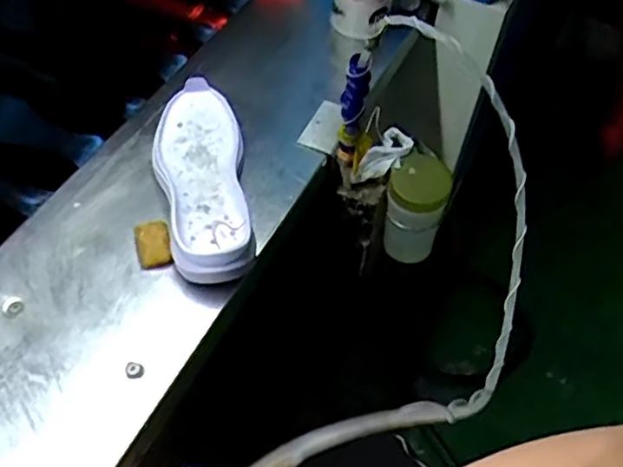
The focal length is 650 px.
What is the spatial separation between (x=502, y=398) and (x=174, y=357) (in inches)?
44.41

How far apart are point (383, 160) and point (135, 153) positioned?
11.79 inches

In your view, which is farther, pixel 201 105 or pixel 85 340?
pixel 201 105

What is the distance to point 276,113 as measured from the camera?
79.5 cm

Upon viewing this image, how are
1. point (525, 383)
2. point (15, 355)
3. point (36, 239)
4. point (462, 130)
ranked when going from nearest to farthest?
point (15, 355)
point (36, 239)
point (462, 130)
point (525, 383)

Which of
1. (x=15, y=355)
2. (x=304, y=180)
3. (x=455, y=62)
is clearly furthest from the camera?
(x=455, y=62)

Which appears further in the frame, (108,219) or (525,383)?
(525,383)

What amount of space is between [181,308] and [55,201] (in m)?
0.196

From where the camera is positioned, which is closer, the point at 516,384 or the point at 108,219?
the point at 108,219

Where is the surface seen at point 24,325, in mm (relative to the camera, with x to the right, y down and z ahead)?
(-268, 86, 609)

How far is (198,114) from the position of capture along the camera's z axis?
761mm

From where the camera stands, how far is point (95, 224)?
2.258ft

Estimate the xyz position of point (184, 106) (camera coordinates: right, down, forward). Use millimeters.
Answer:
(-148, -148, 762)

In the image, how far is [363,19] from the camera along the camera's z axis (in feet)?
2.935

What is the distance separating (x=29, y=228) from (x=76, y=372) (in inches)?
7.04

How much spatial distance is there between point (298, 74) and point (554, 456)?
62.3 centimetres

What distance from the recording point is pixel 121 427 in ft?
1.810

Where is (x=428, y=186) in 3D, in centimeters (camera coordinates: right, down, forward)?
(14.5, -5.9, 81.0)

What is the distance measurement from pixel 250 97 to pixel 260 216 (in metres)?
0.171

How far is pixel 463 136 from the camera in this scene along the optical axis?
126.6 cm

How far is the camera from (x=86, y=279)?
0.646 meters

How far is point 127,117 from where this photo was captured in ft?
2.726

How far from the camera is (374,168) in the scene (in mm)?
812
